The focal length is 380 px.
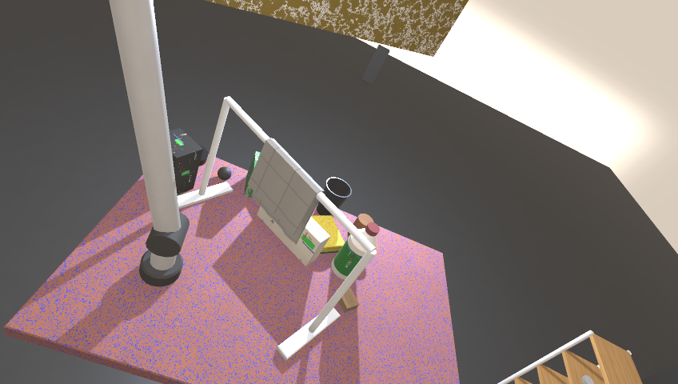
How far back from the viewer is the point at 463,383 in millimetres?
1839

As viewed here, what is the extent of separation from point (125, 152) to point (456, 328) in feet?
6.590

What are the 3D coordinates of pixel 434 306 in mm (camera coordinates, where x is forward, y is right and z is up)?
(973, 247, -294)

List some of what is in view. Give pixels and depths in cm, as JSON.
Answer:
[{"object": "block", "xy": [348, 301], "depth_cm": 84.6}, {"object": "cup", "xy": [338, 190], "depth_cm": 104.0}, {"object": "bottle", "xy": [353, 251], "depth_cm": 85.0}]

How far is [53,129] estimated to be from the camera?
6.181 ft

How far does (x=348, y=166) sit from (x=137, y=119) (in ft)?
7.516

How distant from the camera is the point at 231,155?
90.68 inches

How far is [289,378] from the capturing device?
68.9 centimetres

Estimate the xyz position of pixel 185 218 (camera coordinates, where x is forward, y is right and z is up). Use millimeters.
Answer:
(671, -274, -46)

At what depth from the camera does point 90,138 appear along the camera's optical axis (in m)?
1.940

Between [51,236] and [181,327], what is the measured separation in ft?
3.967

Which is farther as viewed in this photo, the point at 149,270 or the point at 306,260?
the point at 306,260

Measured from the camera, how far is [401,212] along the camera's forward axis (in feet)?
8.629

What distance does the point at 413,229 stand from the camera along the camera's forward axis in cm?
255.1

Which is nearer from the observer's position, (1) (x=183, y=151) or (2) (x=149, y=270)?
(2) (x=149, y=270)

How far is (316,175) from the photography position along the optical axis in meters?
2.517

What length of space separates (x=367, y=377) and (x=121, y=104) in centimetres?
216.9

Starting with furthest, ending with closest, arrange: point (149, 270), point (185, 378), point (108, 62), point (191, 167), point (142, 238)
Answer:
point (108, 62) → point (191, 167) → point (142, 238) → point (149, 270) → point (185, 378)
